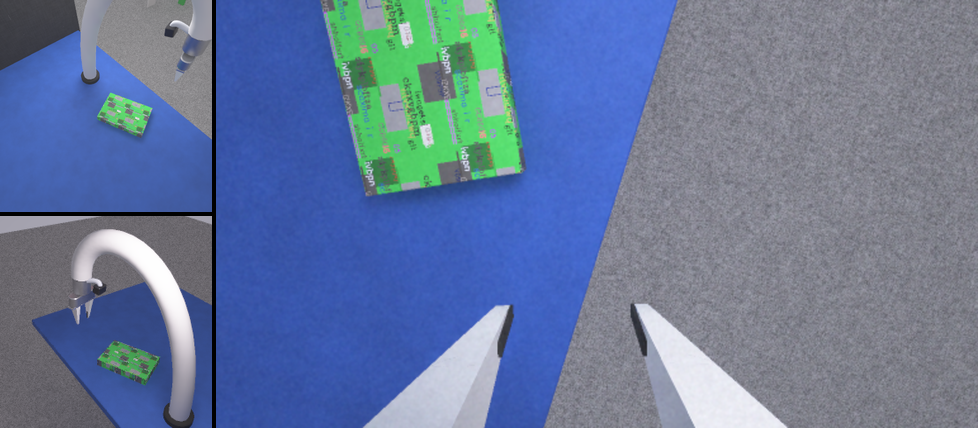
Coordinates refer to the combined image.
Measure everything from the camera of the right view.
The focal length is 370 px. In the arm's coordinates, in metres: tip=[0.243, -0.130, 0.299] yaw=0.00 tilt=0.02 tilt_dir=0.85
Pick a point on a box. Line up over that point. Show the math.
Box: at (420, 57)
Going straight down, the gripper lands at: (568, 199)
Error right in the image ~ -0.113 m
Error up in the image ~ 0.119 m
Image right, in the arm's axes = (cos(yaw), sin(yaw)) = (cos(0.00), sin(0.00)) = (1.000, 0.000)
Image up, in the arm's axes = (-sin(yaw), cos(yaw)) = (0.000, 1.000)
Move = error right * image right + error up * image up = -0.113 * (1.000, 0.000) + 0.119 * (0.000, 1.000) = (-0.113, 0.119) m
Goal = tip + move = (0.243, -0.130) + (-0.113, 0.119) = (0.130, -0.011) m
Distance to move = sqrt((-0.113)**2 + 0.119**2) = 0.164 m
Lined up before the move (within 0.02 m)? 0.164 >= 0.02, so no
